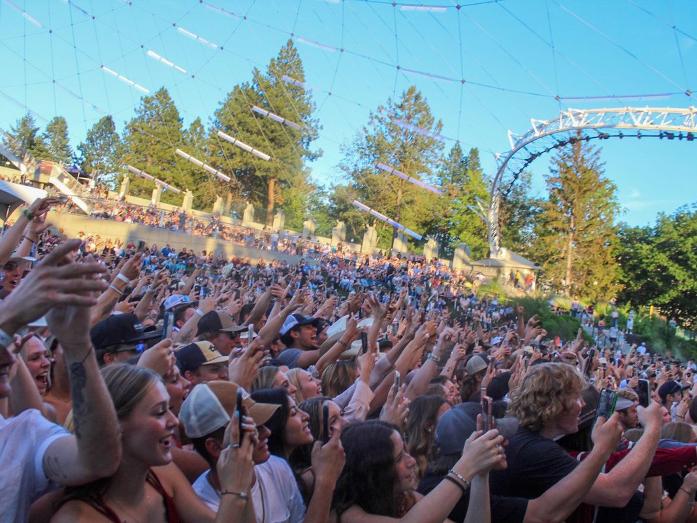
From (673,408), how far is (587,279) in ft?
157

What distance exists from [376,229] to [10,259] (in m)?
61.8

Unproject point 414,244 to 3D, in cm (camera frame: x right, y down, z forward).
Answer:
(703, -185, 6768)

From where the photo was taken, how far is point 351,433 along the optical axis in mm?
2932

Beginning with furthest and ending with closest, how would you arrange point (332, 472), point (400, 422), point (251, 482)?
point (400, 422) > point (332, 472) > point (251, 482)

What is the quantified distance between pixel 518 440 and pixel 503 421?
0.72 ft

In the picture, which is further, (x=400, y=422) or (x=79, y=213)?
(x=79, y=213)

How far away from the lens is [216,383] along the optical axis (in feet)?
8.60

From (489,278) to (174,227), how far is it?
1856cm

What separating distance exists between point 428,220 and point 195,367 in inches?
2486

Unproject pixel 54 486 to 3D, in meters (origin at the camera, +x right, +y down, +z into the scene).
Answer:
(-0.95, 0.73, 2.08)

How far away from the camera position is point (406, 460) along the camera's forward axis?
112 inches

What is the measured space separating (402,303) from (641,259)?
1791 inches

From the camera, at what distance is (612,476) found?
2882mm

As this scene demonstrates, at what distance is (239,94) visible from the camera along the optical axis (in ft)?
217

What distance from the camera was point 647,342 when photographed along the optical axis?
3114 cm

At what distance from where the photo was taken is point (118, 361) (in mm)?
3900

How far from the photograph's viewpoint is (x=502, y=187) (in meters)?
41.2

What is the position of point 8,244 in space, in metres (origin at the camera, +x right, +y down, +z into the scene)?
(-2.26, -0.12, 4.25)

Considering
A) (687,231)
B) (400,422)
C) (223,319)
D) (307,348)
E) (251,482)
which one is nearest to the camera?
(251,482)

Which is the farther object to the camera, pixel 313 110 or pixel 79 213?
pixel 313 110

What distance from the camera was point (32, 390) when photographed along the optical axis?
2557 millimetres
